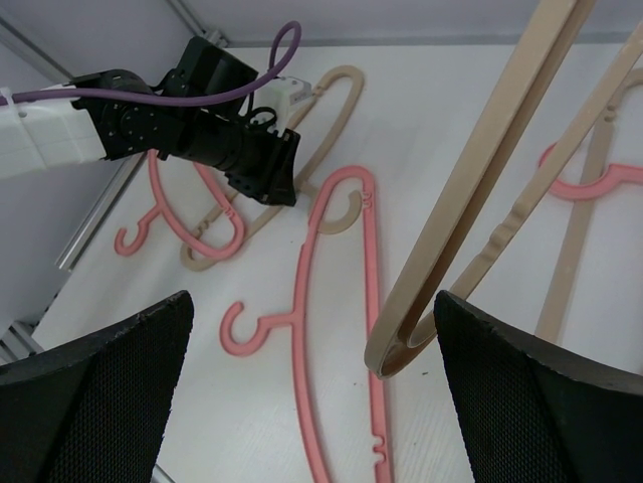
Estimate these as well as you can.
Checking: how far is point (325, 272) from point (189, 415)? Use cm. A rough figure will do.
Best guess: 25 cm.

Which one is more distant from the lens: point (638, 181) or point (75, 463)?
I'd go with point (638, 181).

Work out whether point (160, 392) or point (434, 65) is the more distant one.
Point (434, 65) is the farther one.

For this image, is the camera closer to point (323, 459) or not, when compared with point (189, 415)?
yes

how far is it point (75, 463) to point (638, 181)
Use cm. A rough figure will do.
roughly 49 cm

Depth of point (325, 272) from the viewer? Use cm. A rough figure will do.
Roughly 51 cm from the viewpoint.

